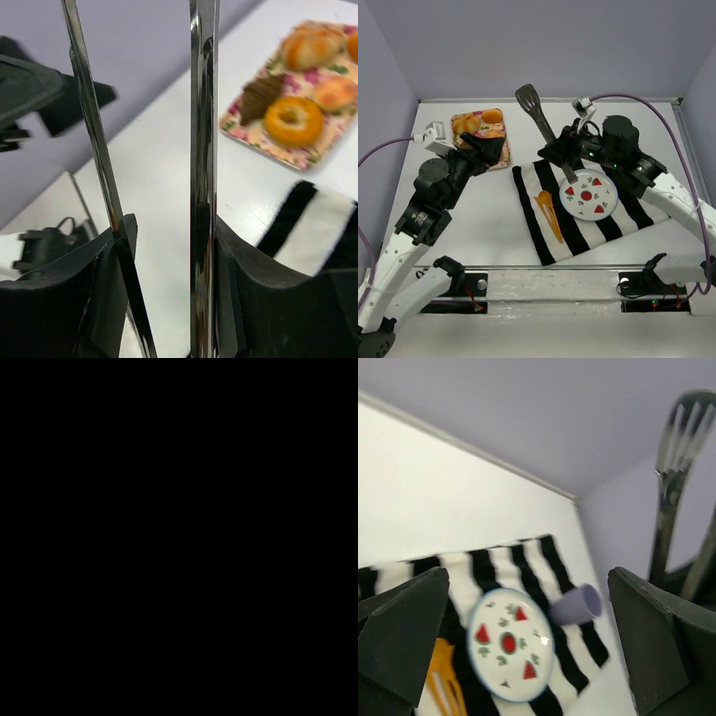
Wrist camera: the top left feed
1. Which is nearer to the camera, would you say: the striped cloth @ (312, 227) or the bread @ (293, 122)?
Closer: the striped cloth
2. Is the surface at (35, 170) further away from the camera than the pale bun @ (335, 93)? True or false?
True
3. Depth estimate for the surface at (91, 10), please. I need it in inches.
Approximately 22.4 in.
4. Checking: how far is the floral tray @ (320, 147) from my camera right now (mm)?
The depth is 470 mm.
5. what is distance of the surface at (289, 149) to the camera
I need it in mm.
The camera is 494 mm from the surface at (289, 149).
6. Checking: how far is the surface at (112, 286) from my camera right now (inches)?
Somewhere near 3.6 in.
